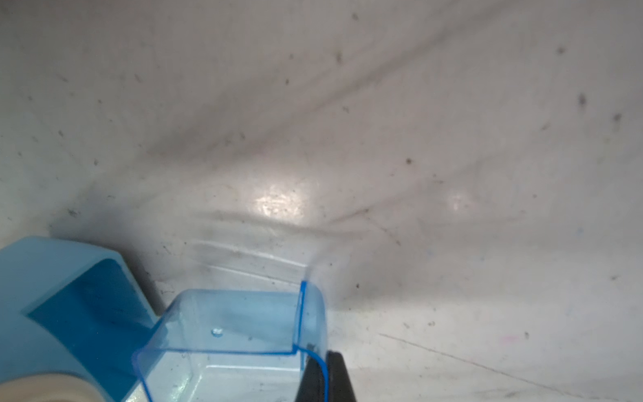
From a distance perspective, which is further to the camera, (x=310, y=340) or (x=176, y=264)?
(x=176, y=264)

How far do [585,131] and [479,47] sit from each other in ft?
0.107

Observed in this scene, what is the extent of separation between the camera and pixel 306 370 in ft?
0.272

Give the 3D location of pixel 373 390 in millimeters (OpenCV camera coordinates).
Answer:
(25, 86, 129)

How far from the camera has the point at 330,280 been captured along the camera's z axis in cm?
10.2

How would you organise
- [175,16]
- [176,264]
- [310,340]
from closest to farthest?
[175,16], [310,340], [176,264]

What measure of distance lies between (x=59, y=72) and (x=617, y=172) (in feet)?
0.510

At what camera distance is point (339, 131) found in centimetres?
7.6

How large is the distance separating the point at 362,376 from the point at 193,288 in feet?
0.282

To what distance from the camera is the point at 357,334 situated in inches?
4.44

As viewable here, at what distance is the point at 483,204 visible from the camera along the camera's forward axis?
3.07 inches

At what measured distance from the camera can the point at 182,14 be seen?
0.232ft

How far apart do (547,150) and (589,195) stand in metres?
0.018

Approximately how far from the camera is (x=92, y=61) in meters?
0.080

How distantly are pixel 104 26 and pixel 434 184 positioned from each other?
98 mm

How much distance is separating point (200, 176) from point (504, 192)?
92 millimetres

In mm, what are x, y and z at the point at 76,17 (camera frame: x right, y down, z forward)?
(-65, -45, 76)

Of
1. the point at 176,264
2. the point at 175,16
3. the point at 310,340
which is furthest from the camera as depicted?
the point at 176,264

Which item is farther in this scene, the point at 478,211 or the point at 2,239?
the point at 2,239

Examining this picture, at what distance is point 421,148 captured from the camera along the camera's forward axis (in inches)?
2.92

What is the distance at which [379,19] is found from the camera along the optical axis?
2.50 inches

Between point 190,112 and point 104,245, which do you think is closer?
point 190,112

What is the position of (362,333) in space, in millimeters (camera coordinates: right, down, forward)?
(17, 52, 112)
